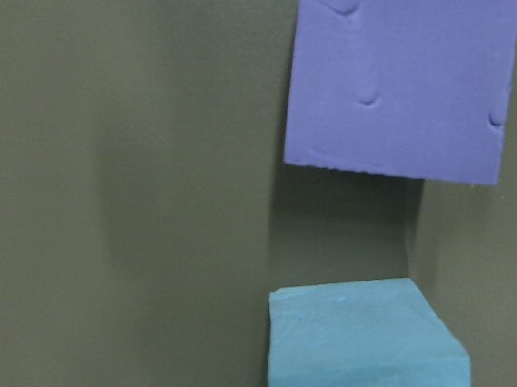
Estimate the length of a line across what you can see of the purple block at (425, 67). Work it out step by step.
True size ≈ 6.1 cm
Opposite edges: (294, 50), (510, 79)
Size in pixels = √((510 − 294)² + (79 − 50)²) = 218 px
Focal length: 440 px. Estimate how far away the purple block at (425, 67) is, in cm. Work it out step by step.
Distance = focal length × true size / size in pixels = 440 × 6.1 / 218 = 12.3 cm
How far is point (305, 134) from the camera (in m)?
0.122
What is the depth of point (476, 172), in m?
0.125
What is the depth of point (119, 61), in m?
0.174
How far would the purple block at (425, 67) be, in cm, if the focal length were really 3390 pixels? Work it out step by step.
Distance = focal length × true size / size in pixels = 3390 × 6.1 / 218 = 94.9 cm
